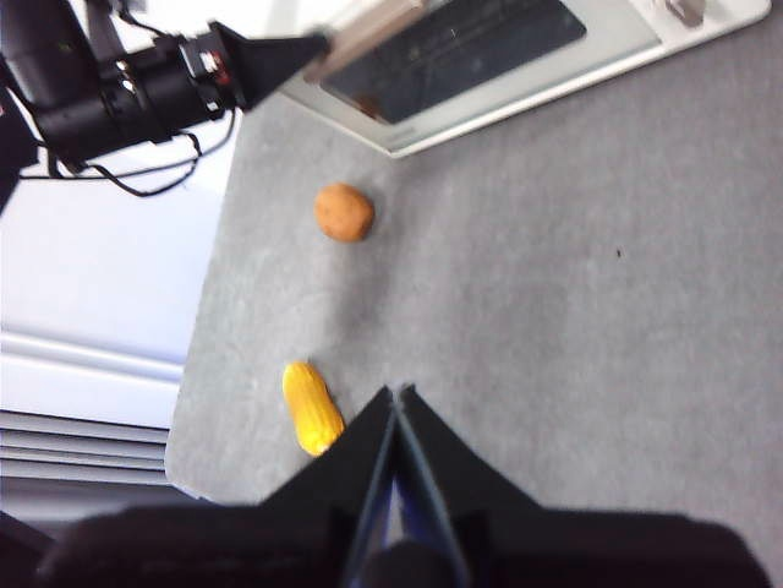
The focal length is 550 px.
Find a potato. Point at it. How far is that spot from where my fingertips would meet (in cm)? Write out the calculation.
Where the fingertips would meet: at (400, 398), depth ~ 13.4 cm
Potato: at (344, 208), depth ~ 61.6 cm
Ahead = object depth - fingertip depth = 61.6 - 13.4 = 48.2 cm
Right of the fingertips ~ -6.4 cm
Down from the fingertips ~ -11.9 cm
Total distance = sqrt(ahead**2 + right**2 + down**2) = sqrt(48.2**2 + (-6.4)**2 + (-11.9)**2) = 50.1 cm
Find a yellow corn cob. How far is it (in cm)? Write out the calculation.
Position in the image: (319, 425)
Edge pixels: (292, 413), (331, 400)
Apparent span = sqrt((331 - 292)**2 + (413 - 400)**2) = 41 px
True span ~ 4.4 cm
Distance from the camera = focal length * true span / apparent span = 550 * 4.4 / 41 = 59.0 cm
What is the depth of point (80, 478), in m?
1.38
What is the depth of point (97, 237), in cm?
138.8
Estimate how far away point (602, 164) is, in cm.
43.5
